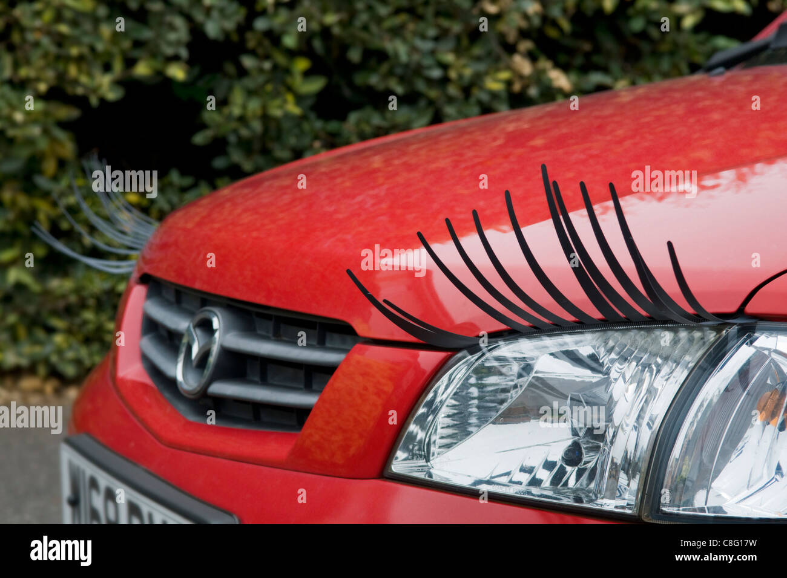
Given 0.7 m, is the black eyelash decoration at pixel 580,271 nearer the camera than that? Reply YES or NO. NO
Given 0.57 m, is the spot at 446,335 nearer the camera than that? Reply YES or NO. NO
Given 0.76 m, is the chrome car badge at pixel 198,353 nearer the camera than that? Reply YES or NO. NO
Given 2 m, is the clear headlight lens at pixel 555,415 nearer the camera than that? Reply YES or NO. YES
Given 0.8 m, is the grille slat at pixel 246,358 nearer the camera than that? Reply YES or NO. NO
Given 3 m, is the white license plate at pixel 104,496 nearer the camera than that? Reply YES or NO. YES
